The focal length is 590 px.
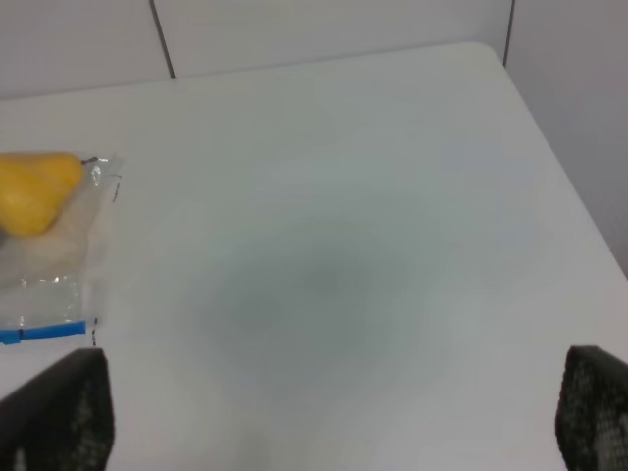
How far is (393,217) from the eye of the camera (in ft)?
1.714

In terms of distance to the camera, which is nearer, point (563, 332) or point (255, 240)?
point (563, 332)

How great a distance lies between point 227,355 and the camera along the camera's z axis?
0.446m

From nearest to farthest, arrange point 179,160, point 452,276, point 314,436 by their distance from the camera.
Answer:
1. point 314,436
2. point 452,276
3. point 179,160

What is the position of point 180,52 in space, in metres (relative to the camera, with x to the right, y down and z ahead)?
(-0.152, -0.214, 0.685)

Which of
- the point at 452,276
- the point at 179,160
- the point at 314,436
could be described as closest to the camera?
the point at 314,436

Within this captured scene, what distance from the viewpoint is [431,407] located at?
1.315 ft

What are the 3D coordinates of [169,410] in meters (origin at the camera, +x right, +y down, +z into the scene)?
(-0.101, 0.122, 0.421)

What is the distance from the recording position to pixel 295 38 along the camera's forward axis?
2.232ft

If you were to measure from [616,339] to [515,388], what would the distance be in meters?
0.084

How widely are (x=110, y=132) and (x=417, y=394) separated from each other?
442 mm

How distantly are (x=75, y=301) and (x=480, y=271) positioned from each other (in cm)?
33.4

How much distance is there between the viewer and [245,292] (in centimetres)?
48.4

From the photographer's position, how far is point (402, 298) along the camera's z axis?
463mm

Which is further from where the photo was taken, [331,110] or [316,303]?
[331,110]

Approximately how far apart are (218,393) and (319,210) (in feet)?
0.630

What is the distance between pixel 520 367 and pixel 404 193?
0.192 m

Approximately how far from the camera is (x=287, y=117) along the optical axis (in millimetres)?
637

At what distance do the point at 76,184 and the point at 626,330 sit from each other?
0.468 m

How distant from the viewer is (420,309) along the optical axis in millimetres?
455

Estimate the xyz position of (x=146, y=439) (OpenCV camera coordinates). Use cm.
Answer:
(-11.3, 13.7, 40.9)

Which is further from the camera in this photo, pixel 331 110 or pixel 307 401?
pixel 331 110

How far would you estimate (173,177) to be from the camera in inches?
23.28
